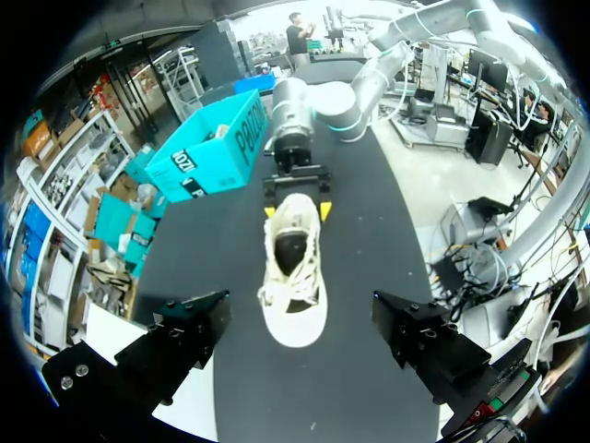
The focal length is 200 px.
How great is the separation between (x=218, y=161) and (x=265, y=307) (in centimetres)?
34.8

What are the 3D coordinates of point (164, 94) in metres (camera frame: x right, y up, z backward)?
(-2.481, 2.408, -2.267)

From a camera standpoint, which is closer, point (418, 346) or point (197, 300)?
point (418, 346)

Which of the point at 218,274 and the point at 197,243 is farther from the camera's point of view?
the point at 197,243

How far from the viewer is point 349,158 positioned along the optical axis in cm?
48.6

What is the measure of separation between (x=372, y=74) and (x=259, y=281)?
0.607 metres

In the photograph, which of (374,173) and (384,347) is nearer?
(384,347)

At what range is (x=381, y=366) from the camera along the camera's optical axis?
0.219 meters

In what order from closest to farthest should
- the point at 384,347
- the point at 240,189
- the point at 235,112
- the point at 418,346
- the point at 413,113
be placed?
1. the point at 418,346
2. the point at 384,347
3. the point at 240,189
4. the point at 235,112
5. the point at 413,113

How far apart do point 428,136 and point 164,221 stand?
7.143 ft

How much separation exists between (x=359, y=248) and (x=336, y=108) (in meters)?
0.315

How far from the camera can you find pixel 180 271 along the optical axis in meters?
0.381

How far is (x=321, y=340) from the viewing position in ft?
0.865

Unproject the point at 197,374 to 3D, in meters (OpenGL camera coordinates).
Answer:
(-0.180, -0.258, -0.232)

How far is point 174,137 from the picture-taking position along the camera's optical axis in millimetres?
521

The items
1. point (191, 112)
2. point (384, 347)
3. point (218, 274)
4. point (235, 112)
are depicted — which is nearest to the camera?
point (384, 347)

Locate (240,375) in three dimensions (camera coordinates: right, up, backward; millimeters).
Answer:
(-101, -247, -244)

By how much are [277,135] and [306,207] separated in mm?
168

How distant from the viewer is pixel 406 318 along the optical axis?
0.067 metres

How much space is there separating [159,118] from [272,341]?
3.932m

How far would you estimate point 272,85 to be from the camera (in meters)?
1.221

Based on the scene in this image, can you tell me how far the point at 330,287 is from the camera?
31.0 centimetres

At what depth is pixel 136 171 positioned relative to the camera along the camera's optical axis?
4.805 feet
